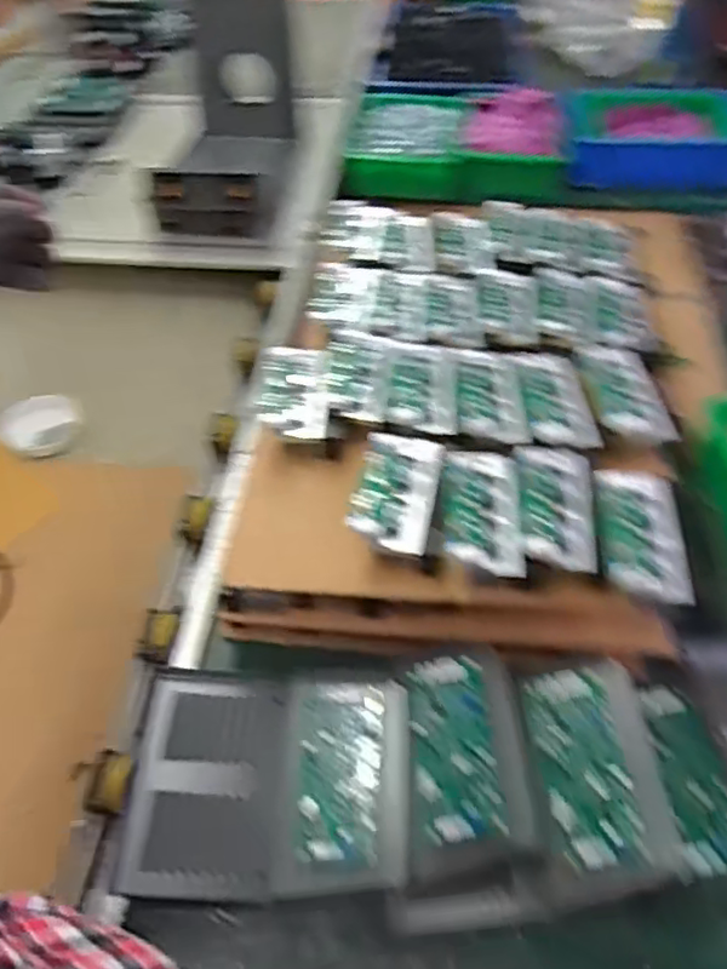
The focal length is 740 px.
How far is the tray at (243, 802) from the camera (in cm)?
60.5
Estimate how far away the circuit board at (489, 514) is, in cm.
62.6
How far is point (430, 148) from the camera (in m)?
1.242
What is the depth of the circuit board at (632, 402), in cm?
72.9
